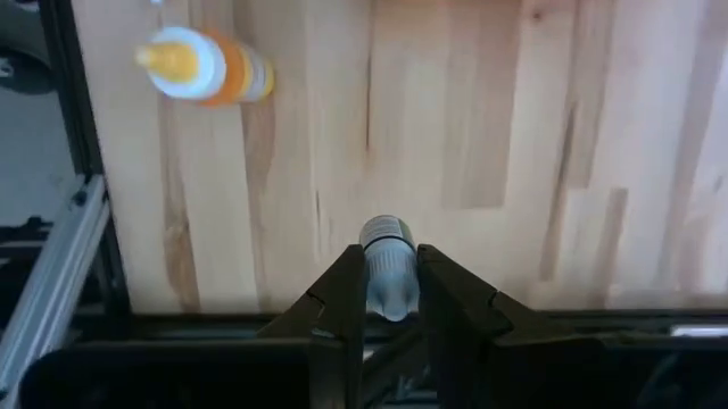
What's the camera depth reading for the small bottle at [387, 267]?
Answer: Approximately 0.100 m.
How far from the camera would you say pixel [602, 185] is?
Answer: Approximately 0.254 m.
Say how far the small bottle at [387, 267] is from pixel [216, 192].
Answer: Approximately 0.189 m.
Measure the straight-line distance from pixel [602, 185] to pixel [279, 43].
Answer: Approximately 0.235 m.
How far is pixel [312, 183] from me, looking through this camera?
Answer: Approximately 0.253 m.
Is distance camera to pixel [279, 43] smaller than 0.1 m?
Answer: No.
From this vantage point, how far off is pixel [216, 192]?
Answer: Approximately 0.254 m.
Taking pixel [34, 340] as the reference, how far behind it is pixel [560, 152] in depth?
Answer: Approximately 0.045 m.
